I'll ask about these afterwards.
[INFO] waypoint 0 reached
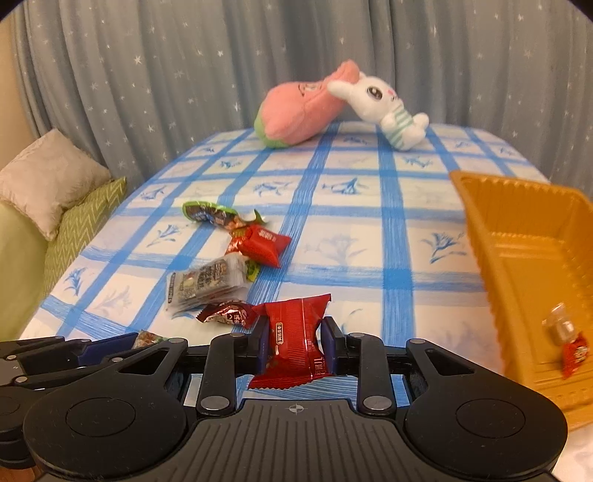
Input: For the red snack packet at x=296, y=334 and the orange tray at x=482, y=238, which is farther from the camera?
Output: orange tray
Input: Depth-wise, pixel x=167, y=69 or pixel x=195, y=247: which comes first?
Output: pixel x=195, y=247
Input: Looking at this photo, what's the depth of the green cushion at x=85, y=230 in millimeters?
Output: 682
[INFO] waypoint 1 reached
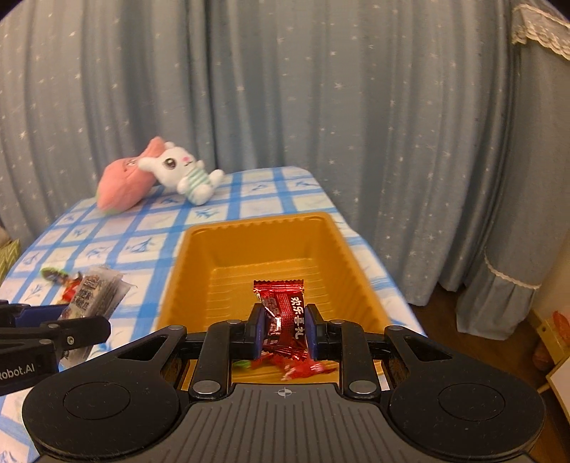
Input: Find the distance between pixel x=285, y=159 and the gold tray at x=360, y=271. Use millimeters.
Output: 661
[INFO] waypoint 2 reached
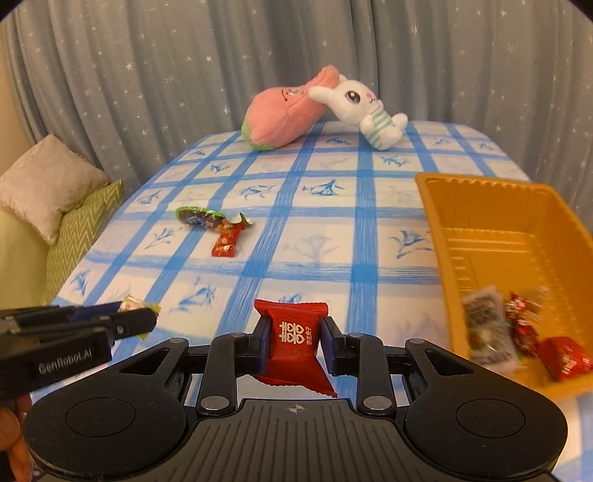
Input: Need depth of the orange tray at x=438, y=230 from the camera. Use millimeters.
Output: 218
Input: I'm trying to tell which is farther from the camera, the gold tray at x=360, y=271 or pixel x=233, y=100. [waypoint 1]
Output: pixel x=233, y=100
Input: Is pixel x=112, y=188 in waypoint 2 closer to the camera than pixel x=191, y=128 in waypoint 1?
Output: No
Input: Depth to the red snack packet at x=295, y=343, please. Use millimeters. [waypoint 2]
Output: 129
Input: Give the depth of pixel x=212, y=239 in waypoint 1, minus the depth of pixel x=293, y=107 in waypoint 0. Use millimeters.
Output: -74
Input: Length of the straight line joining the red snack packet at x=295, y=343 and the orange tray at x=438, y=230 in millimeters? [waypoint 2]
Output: 165
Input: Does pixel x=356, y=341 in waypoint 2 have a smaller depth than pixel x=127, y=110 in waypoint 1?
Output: Yes
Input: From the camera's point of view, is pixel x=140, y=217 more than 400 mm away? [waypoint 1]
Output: Yes
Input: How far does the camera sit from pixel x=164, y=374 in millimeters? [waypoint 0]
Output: 65
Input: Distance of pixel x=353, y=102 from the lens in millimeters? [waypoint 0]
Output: 415
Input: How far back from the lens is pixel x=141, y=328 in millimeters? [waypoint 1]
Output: 296
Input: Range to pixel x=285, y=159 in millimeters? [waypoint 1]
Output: 850
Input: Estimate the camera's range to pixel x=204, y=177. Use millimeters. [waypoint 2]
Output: 514
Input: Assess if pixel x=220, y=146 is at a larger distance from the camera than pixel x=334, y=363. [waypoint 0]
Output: Yes
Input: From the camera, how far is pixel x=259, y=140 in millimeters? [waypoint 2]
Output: 483
